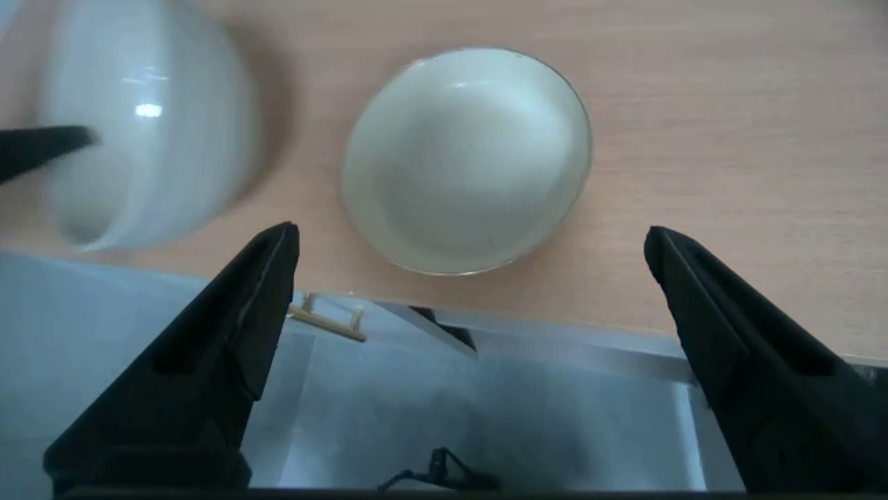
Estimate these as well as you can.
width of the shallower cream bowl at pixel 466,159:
154 millimetres
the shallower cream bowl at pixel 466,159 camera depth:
279 millimetres
